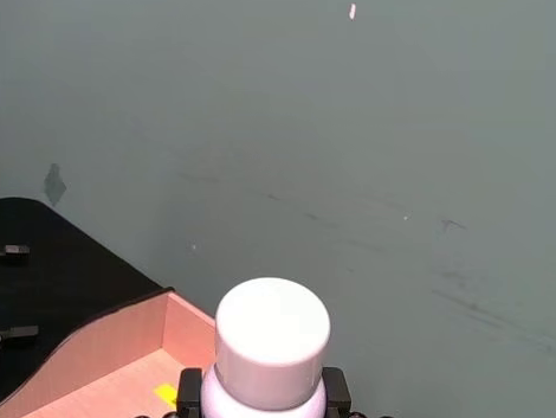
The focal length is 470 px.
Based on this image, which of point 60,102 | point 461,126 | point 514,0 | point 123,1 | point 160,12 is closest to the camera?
point 514,0

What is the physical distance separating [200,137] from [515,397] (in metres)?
0.395

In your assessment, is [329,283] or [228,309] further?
[329,283]

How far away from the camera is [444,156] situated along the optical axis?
379 millimetres

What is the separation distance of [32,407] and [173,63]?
0.397 m

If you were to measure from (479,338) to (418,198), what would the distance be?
12.3 cm

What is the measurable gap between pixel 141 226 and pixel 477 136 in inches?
17.30

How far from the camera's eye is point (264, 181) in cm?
49.0

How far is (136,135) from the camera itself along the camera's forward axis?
0.605 metres

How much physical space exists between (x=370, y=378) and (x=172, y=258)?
0.961 ft

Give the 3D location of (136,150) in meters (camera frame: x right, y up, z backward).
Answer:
(-0.188, 0.077, -0.610)

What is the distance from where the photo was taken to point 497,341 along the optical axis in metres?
0.376

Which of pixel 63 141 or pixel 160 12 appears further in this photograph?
pixel 63 141

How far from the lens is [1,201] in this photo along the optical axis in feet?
2.463

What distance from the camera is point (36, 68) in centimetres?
73.0

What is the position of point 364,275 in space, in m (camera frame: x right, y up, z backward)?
(0.080, -0.062, -0.438)

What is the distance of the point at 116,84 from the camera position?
611 millimetres

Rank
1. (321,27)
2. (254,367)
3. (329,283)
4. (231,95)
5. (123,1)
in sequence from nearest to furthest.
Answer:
(254,367) < (321,27) < (329,283) < (231,95) < (123,1)

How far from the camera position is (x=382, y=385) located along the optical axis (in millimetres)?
445

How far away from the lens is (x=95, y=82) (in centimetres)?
63.9

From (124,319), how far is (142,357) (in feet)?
0.159

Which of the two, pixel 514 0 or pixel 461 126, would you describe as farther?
pixel 461 126

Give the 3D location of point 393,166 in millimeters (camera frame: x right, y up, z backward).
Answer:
(96, 35, -405)
